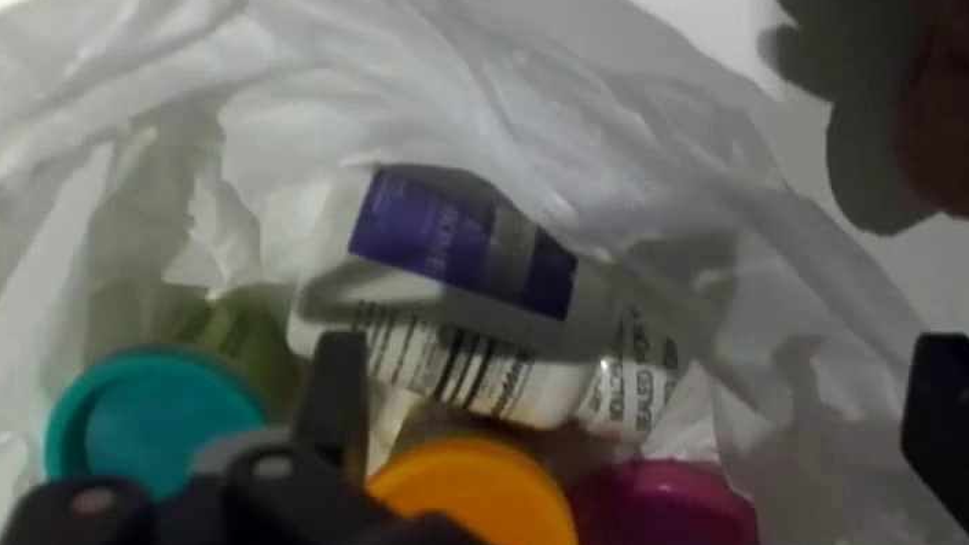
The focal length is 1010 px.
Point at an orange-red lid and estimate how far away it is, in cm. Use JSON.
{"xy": [468, 478], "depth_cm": 21.0}
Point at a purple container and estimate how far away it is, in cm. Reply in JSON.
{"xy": [663, 522], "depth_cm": 23.6}
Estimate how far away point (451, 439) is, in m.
0.212
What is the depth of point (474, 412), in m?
0.229
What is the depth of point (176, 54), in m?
0.179
